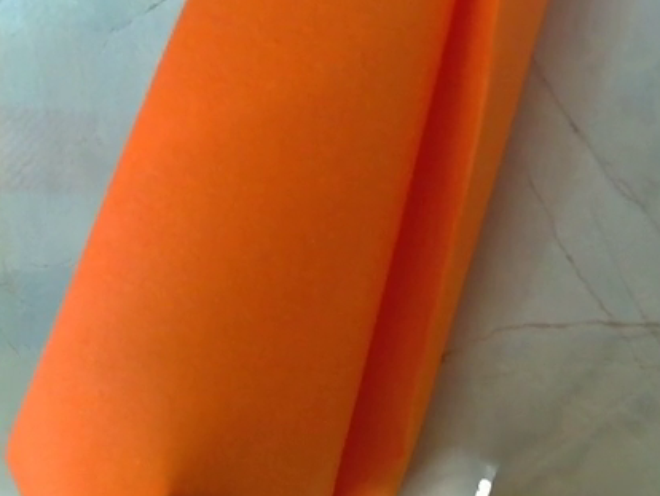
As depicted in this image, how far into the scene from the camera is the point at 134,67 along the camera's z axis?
0.15 m

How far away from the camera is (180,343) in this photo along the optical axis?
0.261 ft

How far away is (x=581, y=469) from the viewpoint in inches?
3.29

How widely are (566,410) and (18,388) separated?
0.22 meters

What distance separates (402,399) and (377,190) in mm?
29

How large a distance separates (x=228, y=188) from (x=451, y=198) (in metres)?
0.03

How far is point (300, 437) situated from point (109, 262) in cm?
3.4

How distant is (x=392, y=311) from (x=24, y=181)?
0.569 feet

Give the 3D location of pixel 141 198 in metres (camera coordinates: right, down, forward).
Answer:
(-0.023, -0.006, 0.075)

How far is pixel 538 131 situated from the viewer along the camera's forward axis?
0.279 ft

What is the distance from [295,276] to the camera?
0.250 ft

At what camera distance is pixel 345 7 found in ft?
0.22

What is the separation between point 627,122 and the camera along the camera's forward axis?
0.08 m

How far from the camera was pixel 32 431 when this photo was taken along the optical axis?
0.302 ft

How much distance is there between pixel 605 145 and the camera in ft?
0.26

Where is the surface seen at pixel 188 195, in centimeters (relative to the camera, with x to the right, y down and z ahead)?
(-1.7, -0.6, 7.4)

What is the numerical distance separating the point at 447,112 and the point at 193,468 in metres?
0.06

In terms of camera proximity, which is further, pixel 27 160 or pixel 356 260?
pixel 27 160

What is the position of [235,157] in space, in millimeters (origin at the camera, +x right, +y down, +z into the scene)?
(-11, -10, 72)

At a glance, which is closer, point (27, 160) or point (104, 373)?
point (104, 373)

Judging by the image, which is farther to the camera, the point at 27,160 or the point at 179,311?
the point at 27,160
